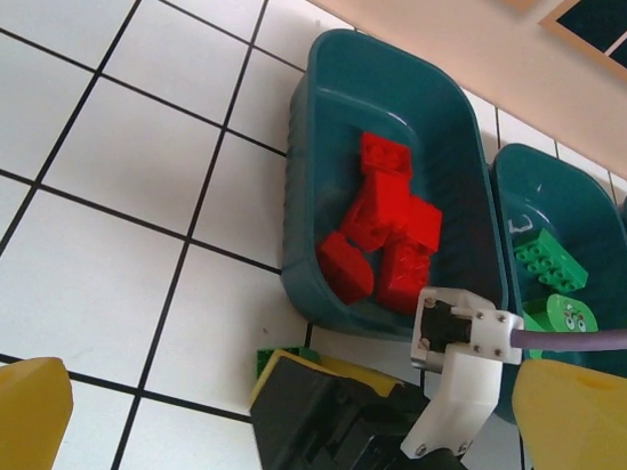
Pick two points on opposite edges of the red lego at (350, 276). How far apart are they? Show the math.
Physical size ≈ 5.1 cm
Endpoints: (324, 239), (365, 297)
Apparent size = √((365 - 324)² + (297 - 239)²) = 71 px
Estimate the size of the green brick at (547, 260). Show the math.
Physical size ≈ 6.5 cm
Endpoints: (527, 240), (575, 289)
Apparent size = √((575 - 527)² + (289 - 240)²) = 69 px
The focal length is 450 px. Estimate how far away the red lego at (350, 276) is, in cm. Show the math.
Depth = focal length · physical size / apparent size = 450 · 5.1 / 71 = 32.3 cm
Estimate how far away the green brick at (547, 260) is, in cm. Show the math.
Depth = focal length · physical size / apparent size = 450 · 6.5 / 69 = 42.4 cm
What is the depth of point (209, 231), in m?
0.32
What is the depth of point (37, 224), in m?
0.27
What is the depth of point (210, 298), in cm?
29.7
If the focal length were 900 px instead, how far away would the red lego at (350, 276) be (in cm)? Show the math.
Depth = focal length · physical size / apparent size = 900 · 5.1 / 71 = 64.6 cm
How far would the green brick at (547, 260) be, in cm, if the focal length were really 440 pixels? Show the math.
Depth = focal length · physical size / apparent size = 440 · 6.5 / 69 = 41.4 cm
